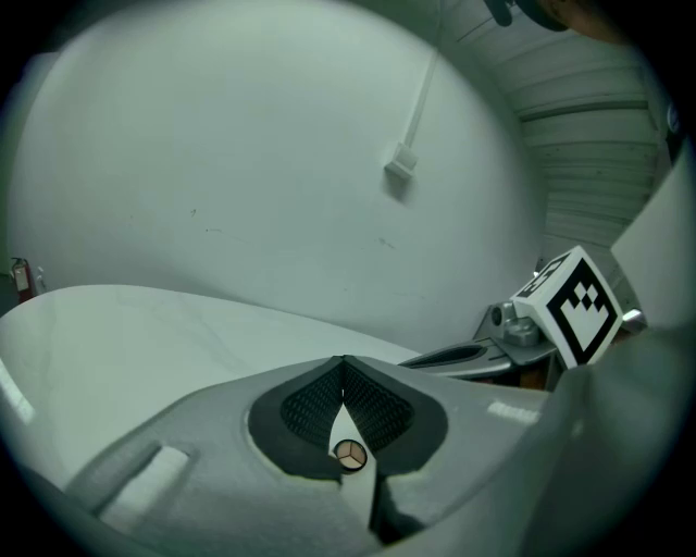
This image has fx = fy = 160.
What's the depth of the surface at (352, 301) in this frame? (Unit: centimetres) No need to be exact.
about 56 cm
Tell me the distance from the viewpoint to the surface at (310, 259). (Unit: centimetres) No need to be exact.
about 48 cm
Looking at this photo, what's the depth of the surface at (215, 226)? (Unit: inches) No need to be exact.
about 15 in
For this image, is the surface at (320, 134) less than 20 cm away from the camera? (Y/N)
N
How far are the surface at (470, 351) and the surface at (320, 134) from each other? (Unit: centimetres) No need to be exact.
about 58 cm
